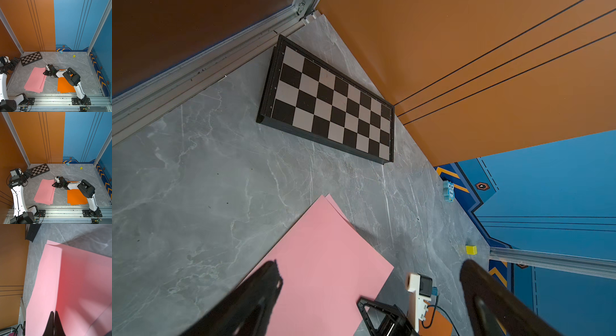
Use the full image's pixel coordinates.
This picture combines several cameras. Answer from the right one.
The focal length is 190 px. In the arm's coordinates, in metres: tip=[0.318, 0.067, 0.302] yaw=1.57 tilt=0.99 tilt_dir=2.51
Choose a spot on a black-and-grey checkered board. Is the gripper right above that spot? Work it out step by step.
Black-and-grey checkered board: pixel (331, 104)
Where the gripper would land: (251, 237)
Error right in the picture ≈ 0.105 m
Error up in the picture ≈ 0.244 m
Picture right, in the arm's axes = (cos(yaw), sin(yaw)) = (cos(1.57), sin(1.57)) = (0.001, 1.000)
Picture up, in the arm's axes = (-sin(yaw), cos(yaw)) = (-1.000, 0.001)
Move = error right × picture right + error up × picture up = 0.105 × (0.001, 1.000) + 0.244 × (-1.000, 0.001) = (-0.244, 0.105) m
Goal = tip + move = (0.318, 0.067) + (-0.244, 0.105) = (0.074, 0.172) m
Length of the move = √((-0.244)² + 0.105²) = 0.266 m
Lined up (within 0.02 m)? 0.266 ≥ 0.02, so no
